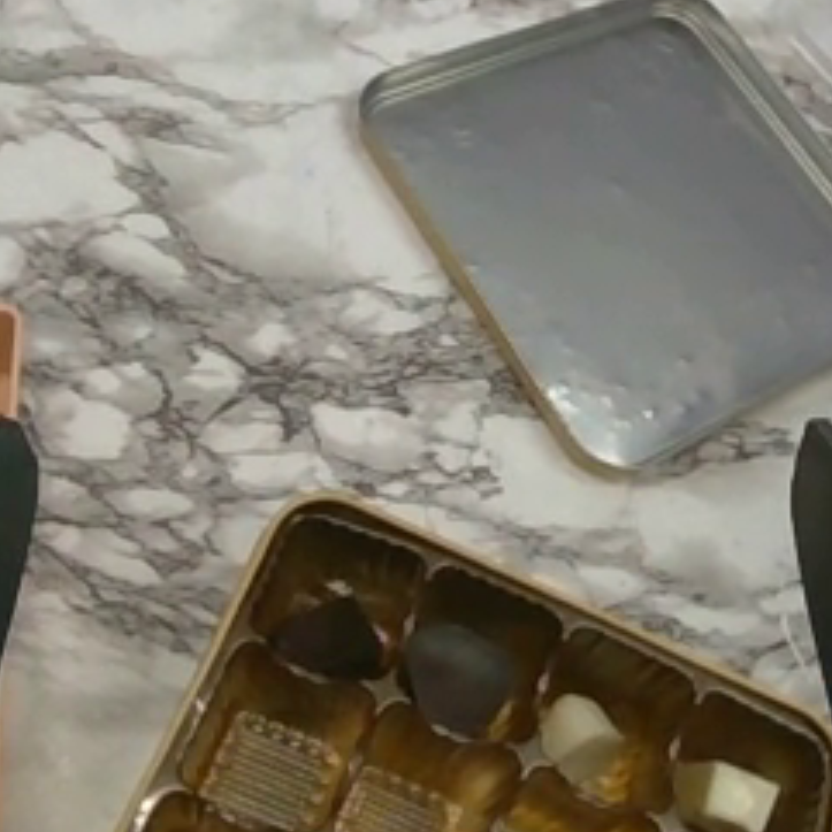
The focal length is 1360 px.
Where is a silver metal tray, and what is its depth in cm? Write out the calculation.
Pixel: (647, 226)
Edge pixels: (527, 33), (768, 395)
Size in pixels = sqrt((768 - 527)^2 + (395 - 33)^2) = 435 px
Actual size ≈ 18.3 cm
Depth = focal length * actual size / size in pixels = 1360 * 18.3 / 435 = 57.2 cm
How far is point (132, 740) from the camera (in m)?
0.39
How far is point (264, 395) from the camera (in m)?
0.46
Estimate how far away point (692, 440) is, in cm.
49.2
